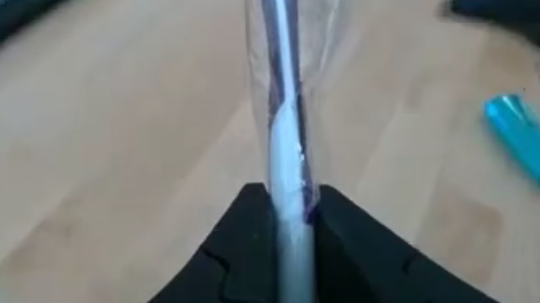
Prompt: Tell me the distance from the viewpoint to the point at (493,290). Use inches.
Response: 12.6 inches

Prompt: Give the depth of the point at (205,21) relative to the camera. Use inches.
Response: 15.8 inches

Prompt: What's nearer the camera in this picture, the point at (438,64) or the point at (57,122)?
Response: the point at (57,122)

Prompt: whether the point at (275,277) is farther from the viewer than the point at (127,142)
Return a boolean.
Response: false

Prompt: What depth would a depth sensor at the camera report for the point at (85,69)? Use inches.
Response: 13.6 inches

